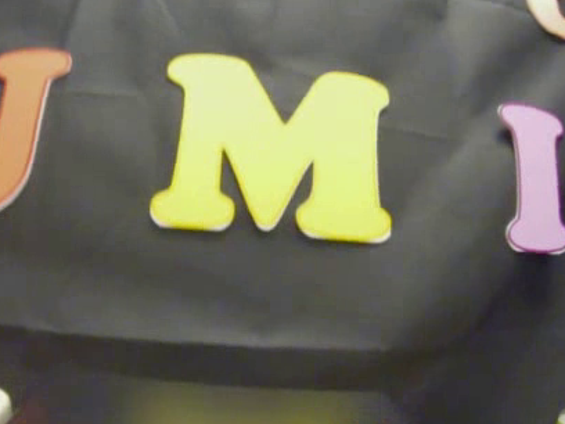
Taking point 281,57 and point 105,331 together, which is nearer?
point 105,331

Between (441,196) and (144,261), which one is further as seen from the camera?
(441,196)

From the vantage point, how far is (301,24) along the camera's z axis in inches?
26.37

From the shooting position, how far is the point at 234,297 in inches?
22.37

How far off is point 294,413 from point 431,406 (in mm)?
395

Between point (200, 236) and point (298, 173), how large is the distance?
168mm

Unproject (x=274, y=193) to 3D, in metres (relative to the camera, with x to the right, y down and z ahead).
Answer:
(-0.010, -0.030, 0.608)

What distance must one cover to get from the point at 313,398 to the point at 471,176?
1.623ft

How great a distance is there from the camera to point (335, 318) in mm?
591

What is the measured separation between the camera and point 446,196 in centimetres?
66.5

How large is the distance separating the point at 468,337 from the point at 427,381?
105 millimetres

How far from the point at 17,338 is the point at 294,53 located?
62.2 centimetres

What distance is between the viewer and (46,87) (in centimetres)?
55.1

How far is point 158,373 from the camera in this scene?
524 millimetres

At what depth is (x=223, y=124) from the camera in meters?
0.61

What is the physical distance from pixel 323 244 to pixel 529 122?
0.49 metres

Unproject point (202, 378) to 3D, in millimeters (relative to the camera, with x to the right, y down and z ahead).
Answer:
(-102, 247, 535)

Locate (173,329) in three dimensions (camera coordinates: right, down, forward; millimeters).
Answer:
(-138, 170, 539)

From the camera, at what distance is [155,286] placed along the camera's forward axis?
1.798 feet

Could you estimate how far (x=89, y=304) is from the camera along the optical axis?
521mm

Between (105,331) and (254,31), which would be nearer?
(105,331)
